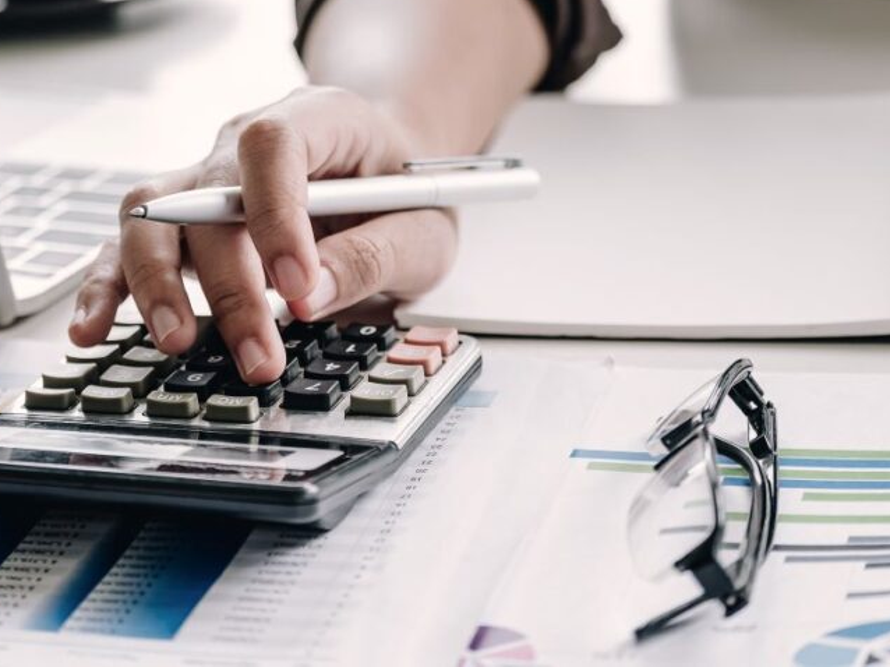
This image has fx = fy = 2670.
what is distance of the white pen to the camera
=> Roughly 88.6cm
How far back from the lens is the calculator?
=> Roughly 78.1cm
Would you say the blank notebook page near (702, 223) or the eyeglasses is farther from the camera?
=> The blank notebook page
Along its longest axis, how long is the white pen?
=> Roughly 13.8cm
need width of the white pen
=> Roughly 1.2cm
